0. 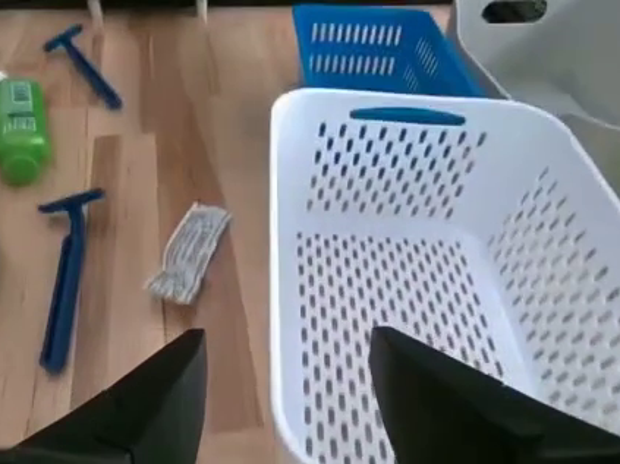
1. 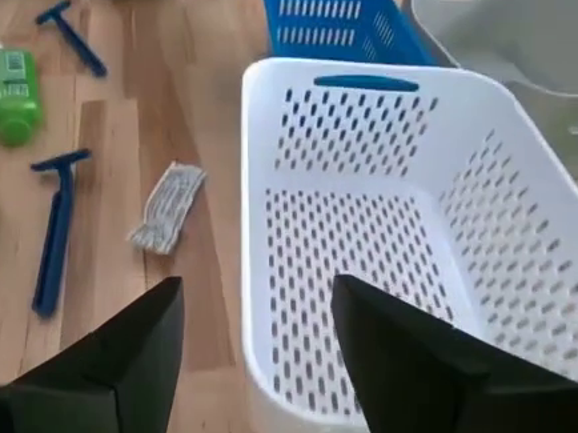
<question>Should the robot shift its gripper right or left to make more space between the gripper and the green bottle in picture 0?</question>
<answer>right</answer>
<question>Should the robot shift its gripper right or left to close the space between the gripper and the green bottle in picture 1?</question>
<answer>left</answer>
